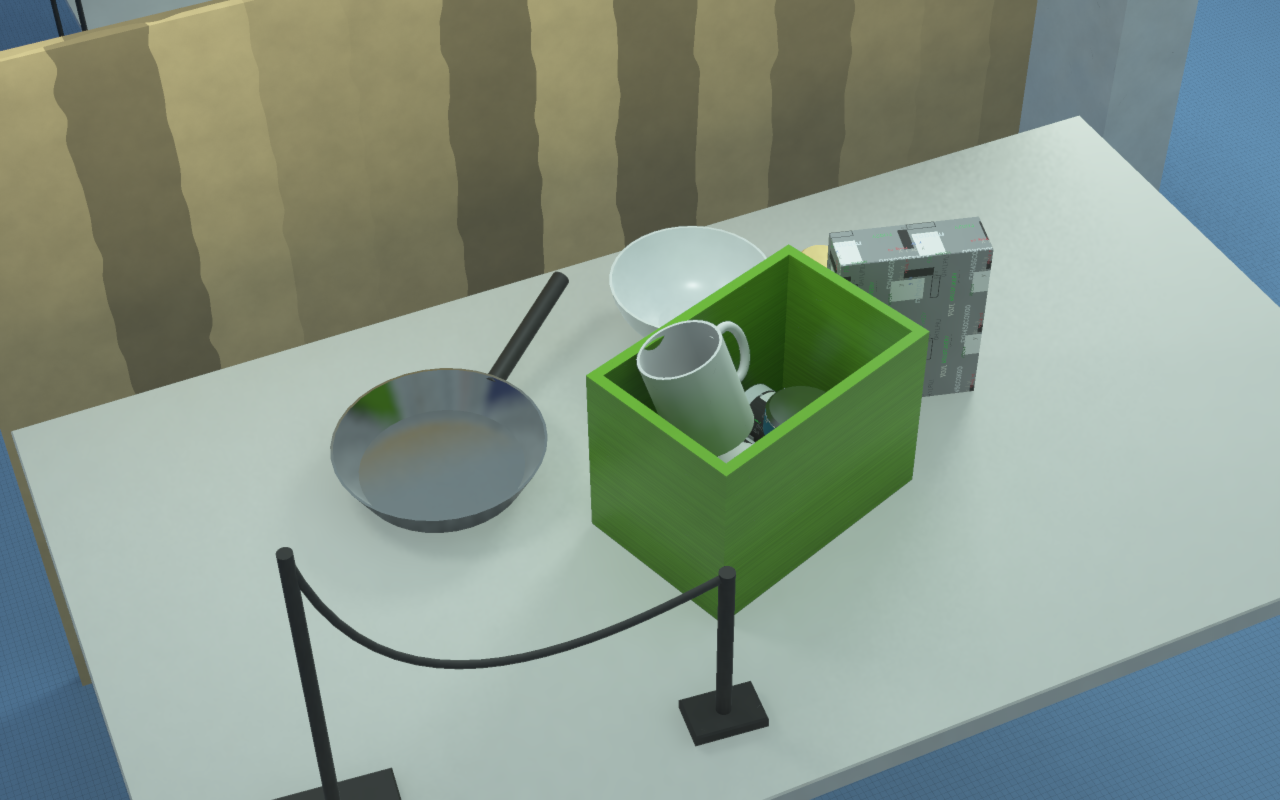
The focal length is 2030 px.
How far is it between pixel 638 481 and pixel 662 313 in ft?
1.360

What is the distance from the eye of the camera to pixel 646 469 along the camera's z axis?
6.772ft

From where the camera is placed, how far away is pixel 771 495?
2.040m

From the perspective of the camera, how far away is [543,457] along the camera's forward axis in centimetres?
222.3

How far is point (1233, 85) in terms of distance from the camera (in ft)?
12.701

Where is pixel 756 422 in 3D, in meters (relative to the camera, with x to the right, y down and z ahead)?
(0.128, 0.025, 2.233)

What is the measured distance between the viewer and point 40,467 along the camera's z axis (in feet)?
7.495

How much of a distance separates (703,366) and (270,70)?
0.672 metres

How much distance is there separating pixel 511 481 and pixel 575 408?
0.139m

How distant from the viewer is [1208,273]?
2505mm

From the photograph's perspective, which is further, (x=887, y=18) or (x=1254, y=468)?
(x=887, y=18)

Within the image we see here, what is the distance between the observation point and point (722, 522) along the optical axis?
2.004 metres

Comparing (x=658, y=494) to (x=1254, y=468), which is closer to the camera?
(x=658, y=494)

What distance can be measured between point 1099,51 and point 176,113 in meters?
1.608

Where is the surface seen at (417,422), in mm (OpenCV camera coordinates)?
(-255, 26, 2324)

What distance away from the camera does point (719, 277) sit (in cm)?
247.5

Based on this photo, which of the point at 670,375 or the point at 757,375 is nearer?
the point at 670,375
